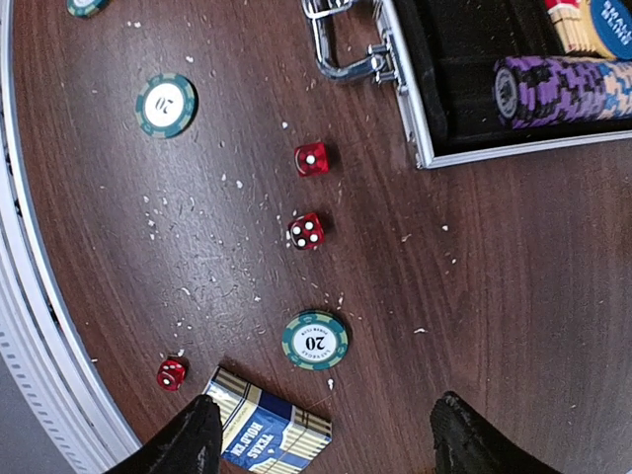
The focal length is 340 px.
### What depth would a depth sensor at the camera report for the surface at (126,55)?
I'd estimate 16.7 cm.

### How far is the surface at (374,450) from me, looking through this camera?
Depth: 22.2 cm.

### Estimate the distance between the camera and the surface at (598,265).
Estimated at 19.3 cm.

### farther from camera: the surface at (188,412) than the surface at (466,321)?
no

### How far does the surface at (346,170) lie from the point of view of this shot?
It's roughly 18.2 cm from the lens.

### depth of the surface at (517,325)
I'd estimate 20.1 cm.

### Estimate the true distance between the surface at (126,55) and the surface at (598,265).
Somewhere around 36.2 cm.

